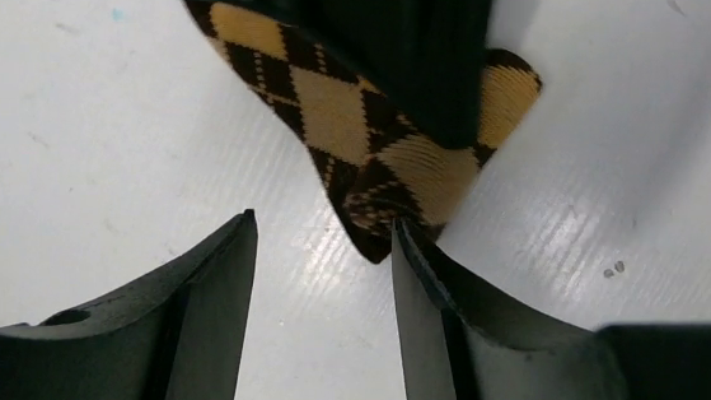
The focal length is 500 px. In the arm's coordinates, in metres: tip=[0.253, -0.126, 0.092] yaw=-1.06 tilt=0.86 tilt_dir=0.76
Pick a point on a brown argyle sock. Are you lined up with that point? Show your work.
Brown argyle sock: pixel (383, 171)
Going straight down, the gripper lands at: (359, 208)
Offset right in the image ≈ 0.010 m
Offset up in the image ≈ 0.015 m
Image right, in the arm's axes = (cos(yaw), sin(yaw)) = (cos(-1.06), sin(-1.06)) = (0.489, -0.872)
Image up, in the arm's axes = (-sin(yaw), cos(yaw)) = (0.872, 0.489)
Move = offset right * image right + offset up * image up = 0.010 * (0.489, -0.872) + 0.015 * (0.872, 0.489) = (0.018, -0.001) m
Goal = tip + move = (0.253, -0.126) + (0.018, -0.001) = (0.271, -0.127) m
Distance to move = sqrt(0.018^2 + (-0.001)^2) = 0.018 m
Lined up (within 0.02 m)? 0.018 < 0.02, so yes
